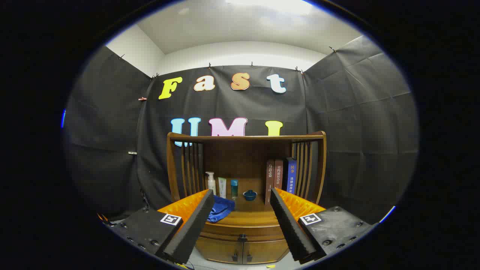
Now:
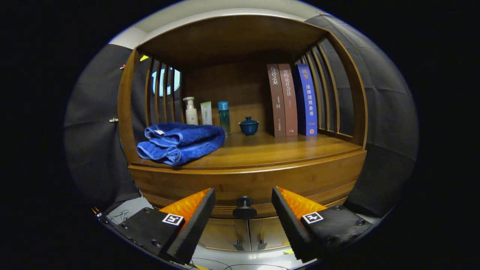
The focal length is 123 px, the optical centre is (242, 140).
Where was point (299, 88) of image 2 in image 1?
[285, 179]
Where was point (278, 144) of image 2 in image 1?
[266, 212]
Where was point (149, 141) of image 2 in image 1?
hidden
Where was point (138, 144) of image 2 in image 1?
hidden
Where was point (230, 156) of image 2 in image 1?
[238, 221]
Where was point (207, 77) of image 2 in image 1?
[223, 153]
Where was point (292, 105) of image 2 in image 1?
[279, 188]
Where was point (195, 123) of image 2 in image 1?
[214, 189]
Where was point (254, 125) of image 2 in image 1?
[253, 196]
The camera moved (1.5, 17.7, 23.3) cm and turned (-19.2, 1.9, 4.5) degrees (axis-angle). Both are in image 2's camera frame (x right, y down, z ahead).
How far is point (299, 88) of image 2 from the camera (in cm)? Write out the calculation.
In image 1: (285, 179)
Lens distortion: too large to triangulate
Depth by eye ≈ 31.3 cm
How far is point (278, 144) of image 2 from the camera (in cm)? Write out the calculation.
In image 1: (266, 212)
Lens distortion: too large to triangulate
Depth by eye ≈ 27.7 cm
